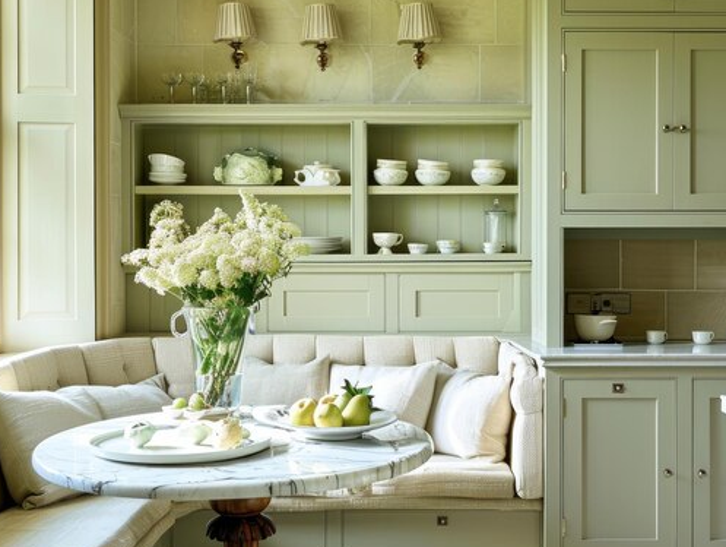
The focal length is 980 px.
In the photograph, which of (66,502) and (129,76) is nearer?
(66,502)

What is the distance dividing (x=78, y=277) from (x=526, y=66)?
2.16 meters

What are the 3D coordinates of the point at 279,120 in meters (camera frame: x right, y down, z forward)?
(-0.36, -0.67, 4.30)

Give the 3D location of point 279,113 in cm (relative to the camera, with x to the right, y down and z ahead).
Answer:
(-36, -70, 428)

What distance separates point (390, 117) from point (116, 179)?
4.00 feet

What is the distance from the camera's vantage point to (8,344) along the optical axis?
4.00 metres

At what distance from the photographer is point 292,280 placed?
4.35m

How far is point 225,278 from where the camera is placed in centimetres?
256

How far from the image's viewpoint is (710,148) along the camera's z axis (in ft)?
12.6

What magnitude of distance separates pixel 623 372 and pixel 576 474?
0.43 meters

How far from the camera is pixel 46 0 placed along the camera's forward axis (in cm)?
400

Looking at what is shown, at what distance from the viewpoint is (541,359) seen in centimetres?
366

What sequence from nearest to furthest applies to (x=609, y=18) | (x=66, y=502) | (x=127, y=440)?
(x=127, y=440), (x=66, y=502), (x=609, y=18)

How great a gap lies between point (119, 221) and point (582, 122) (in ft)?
6.60

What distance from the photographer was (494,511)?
371cm

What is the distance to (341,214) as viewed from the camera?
14.7ft

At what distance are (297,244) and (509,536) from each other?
165 centimetres

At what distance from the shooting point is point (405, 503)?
3.65 meters

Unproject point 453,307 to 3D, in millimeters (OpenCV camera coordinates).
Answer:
(403, 153, 4334)

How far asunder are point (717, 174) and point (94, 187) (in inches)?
99.2

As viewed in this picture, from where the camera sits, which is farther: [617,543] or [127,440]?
[617,543]

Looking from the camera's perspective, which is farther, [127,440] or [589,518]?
[589,518]

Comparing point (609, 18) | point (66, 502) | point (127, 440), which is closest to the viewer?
point (127, 440)
